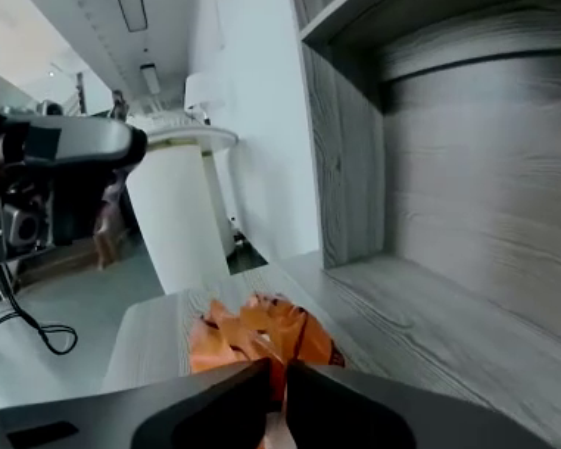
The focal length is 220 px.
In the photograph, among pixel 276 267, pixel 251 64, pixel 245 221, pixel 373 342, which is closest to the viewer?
pixel 373 342

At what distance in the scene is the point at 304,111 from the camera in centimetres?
53.4

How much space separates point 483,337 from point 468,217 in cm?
14.5

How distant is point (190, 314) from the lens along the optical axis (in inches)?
10.92

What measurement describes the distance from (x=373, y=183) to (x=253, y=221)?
0.99 metres

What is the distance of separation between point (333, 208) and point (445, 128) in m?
0.18

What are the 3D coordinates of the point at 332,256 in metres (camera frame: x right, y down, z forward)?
(0.082, 0.050, 0.344)

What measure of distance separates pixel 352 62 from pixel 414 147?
152 millimetres

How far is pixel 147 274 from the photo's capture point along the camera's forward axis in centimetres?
197.0

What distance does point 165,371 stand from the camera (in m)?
0.18

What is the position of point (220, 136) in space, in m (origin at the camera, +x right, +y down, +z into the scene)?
(-0.224, -0.335, 0.811)

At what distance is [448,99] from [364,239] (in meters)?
0.24

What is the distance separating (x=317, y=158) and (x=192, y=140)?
1.847 ft

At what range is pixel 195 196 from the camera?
2.464ft

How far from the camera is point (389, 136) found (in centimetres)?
32.2

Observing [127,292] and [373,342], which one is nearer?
[373,342]

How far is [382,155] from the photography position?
33.7 centimetres

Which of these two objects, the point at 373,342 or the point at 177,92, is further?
the point at 177,92

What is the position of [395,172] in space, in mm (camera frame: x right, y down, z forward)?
(180, -85, 329)

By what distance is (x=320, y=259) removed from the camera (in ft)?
1.14

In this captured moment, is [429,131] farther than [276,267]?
No

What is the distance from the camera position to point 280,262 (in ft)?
1.27

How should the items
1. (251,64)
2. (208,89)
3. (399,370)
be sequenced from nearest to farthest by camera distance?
(399,370)
(251,64)
(208,89)
